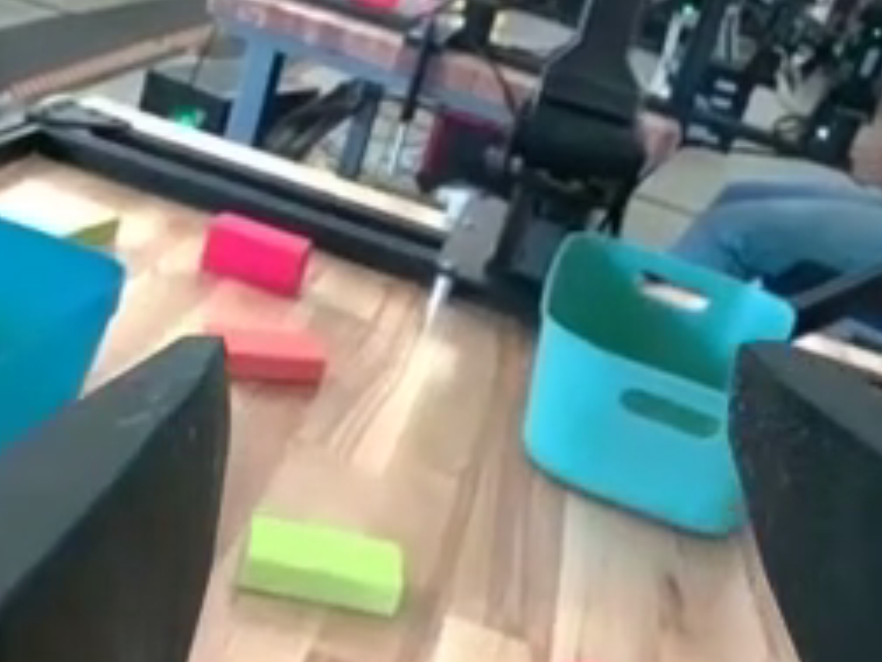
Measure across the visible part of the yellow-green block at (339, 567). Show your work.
True size ≈ 6.0 cm
Edge pixels: (247, 549), (401, 580)
Size in the image = sqrt((401 - 247)^2 + (580 - 549)^2) = 157 px
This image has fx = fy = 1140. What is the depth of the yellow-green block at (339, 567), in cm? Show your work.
Depth = focal length * true size / size in the image = 1140 * 6.0 / 157 = 43.6 cm
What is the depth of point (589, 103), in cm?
72.5
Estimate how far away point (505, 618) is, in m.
0.452
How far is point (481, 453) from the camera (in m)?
0.577
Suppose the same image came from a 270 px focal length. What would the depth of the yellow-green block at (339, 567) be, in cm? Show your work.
Depth = focal length * true size / size in the image = 270 * 6.0 / 157 = 10.3 cm
